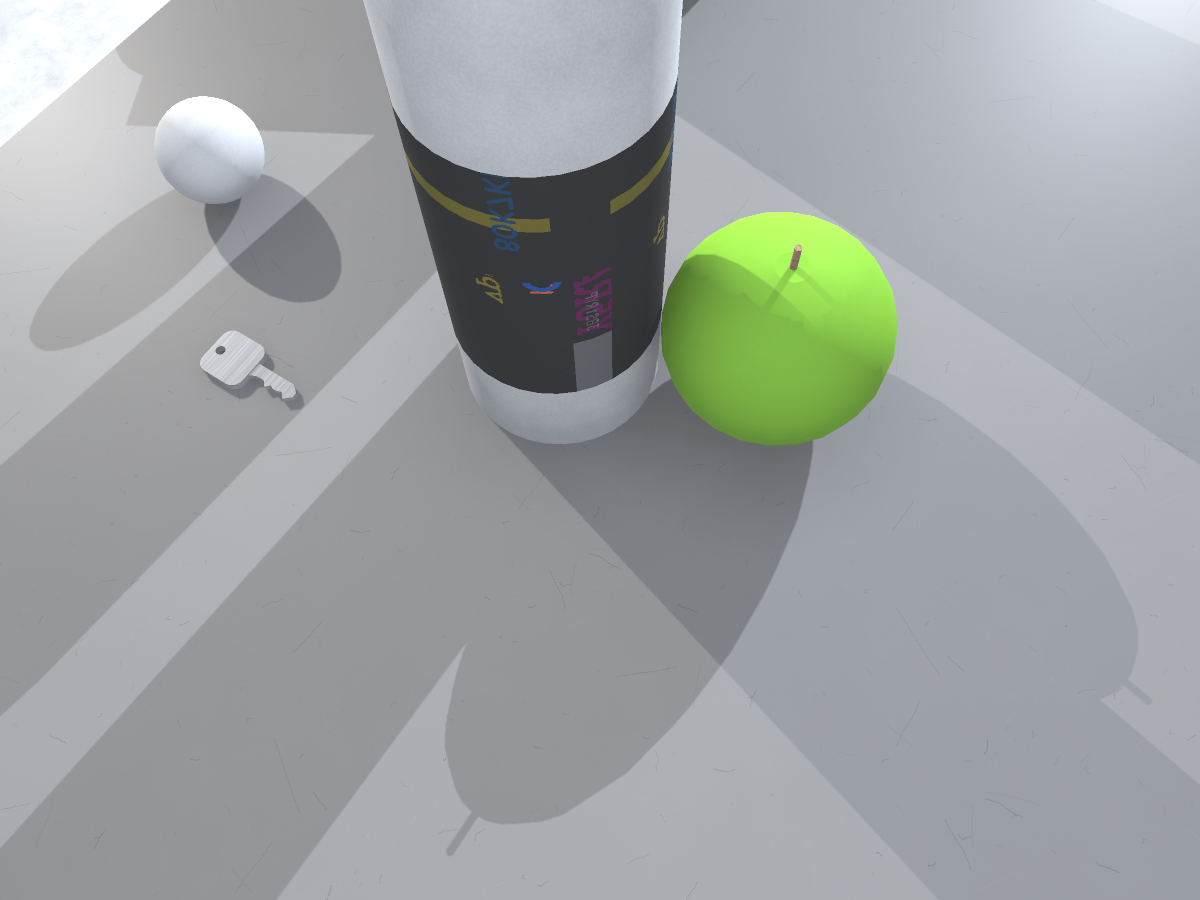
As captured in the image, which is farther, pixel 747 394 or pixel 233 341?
pixel 233 341

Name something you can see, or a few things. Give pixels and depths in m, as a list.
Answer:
- ball (209, 150): 0.398 m

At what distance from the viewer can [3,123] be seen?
1.678 metres

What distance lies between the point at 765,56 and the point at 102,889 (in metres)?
0.423

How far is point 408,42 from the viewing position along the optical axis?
218mm

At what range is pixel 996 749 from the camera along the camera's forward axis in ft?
1.084

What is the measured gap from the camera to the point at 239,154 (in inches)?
15.96

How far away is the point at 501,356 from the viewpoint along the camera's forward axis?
329 mm

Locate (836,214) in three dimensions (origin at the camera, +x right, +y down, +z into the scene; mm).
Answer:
(100, -100, 425)

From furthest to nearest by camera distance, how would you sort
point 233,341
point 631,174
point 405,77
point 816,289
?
1. point 233,341
2. point 816,289
3. point 631,174
4. point 405,77

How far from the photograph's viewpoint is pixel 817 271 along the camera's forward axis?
0.322 metres

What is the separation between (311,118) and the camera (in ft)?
1.486

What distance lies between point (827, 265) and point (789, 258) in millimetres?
12

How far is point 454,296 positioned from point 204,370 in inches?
5.31

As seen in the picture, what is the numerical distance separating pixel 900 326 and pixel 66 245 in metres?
0.348

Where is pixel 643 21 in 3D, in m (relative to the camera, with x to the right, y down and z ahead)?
(0.009, -0.093, 0.218)

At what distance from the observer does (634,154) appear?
253 mm

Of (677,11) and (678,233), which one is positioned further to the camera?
(678,233)
